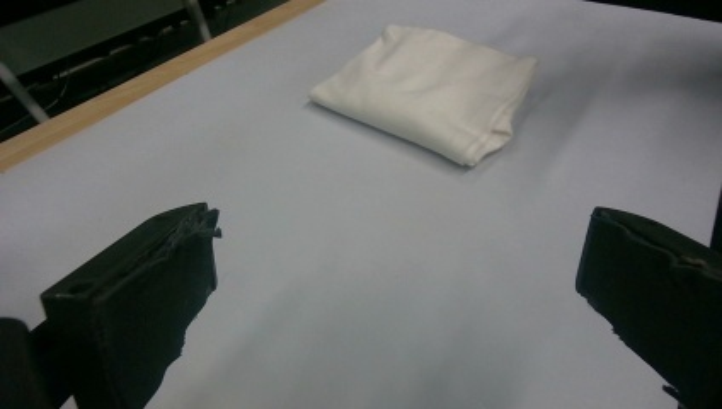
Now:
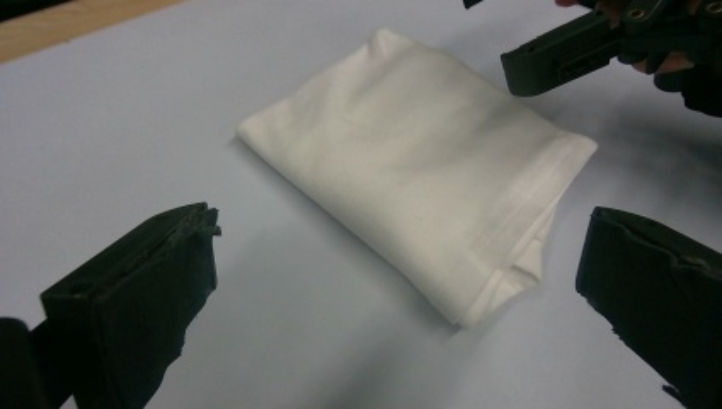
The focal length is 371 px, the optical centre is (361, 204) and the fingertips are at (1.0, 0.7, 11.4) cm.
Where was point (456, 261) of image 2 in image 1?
[457, 130]
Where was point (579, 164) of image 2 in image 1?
[528, 71]
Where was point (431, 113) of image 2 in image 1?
[430, 61]
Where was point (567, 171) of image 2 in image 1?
[521, 76]
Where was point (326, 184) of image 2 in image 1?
[371, 108]
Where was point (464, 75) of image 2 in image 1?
[447, 39]
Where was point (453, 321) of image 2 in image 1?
[460, 159]
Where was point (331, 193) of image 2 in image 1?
[375, 112]
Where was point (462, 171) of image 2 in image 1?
[455, 87]
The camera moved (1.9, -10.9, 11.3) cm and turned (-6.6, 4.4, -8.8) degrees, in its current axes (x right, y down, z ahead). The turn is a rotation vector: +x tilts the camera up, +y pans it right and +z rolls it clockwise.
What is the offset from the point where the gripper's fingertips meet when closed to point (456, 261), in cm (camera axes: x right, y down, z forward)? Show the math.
Same point in image 1: (457, 130)
Lens distortion: small
Corrected for the turn = (457, 130) rotated by (6.6, -4.4, 8.8) degrees = (443, 100)
Disparity in y = 100 − 261 = -161 px
Pixels from centre = 100 − 204 = -104 px
Depth = (focal length × move down − pixels from centre × move ahead) ÷ disparity = (371 × (-10.9) − (-104) × 11.3) ÷ (-161) = (-4043.9 − (-1175.2)) ÷ (-161) = -2868.7 ÷ (-161) = 17.8 cm
Right of the camera = (x − centre x) × depth ÷ focal length = (456 − 361) × 17.8 ÷ 371 = 4.6 cm
Down from the camera = (y − centre y) × depth ÷ focal length = (261 − 204) × 17.8 ÷ 371 = 2.7 cm
From the fingertips = (right, down, depth) − fingertips = (4.6, 2.7, 17.8) − (1.0, 0.7, 11.4) = (3.6, 2.0, 6.4) cm
Between the fingers? no
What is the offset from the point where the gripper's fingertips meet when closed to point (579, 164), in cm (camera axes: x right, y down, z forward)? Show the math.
Same point in image 1: (528, 71)
Lens distortion: small
Corrected for the turn = (528, 71) rotated by (6.6, -4.4, 8.8) degrees = (523, 52)
Disparity in y = 52 − 164 = -112 px
Pixels from centre = 52 − 204 = -152 px
Depth = (focal length × move down − pixels from centre × move ahead) ÷ disparity = (371 × (-10.9) − (-152) × 11.3) ÷ (-112) = (-4043.9 − (-1717.6)) ÷ (-112) = -2326.3 ÷ (-112) = 20.8 cm
Right of the camera ≈ 12.4 cm
Down from the camera ≈ -2.3 cm
From the fingertips = (right, down, depth) − fingertips = (12.4, -2.3, 20.8) − (1.0, 0.7, 11.4) = (11.4, -3.0, 9.4) cm
Between the fingers? no
